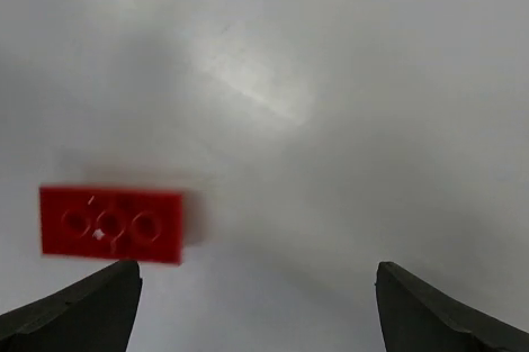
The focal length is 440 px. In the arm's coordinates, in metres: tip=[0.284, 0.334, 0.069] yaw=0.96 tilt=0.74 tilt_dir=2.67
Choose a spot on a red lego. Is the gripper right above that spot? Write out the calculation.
Red lego: at (111, 224)
Going straight down, the gripper lands at: (275, 240)
Gap right in the image ≈ -0.067 m
Gap up in the image ≈ 0.009 m
Image right, in the arm's axes = (cos(yaw), sin(yaw)) = (cos(0.96), sin(0.96)) = (0.574, 0.819)
Image up, in the arm's axes = (-sin(yaw), cos(yaw)) = (-0.819, 0.574)
Move = gap right × image right + gap up × image up = -0.067 × (0.574, 0.819) + 0.009 × (-0.819, 0.574) = (-0.046, -0.050) m
Target = tip + move = (0.284, 0.334) + (-0.046, -0.050) = (0.238, 0.284) m
Length of the move = √((-0.046)² + (-0.050)²) = 0.068 m
Lined up (within 0.02 m)? 0.068 ≥ 0.02, so no
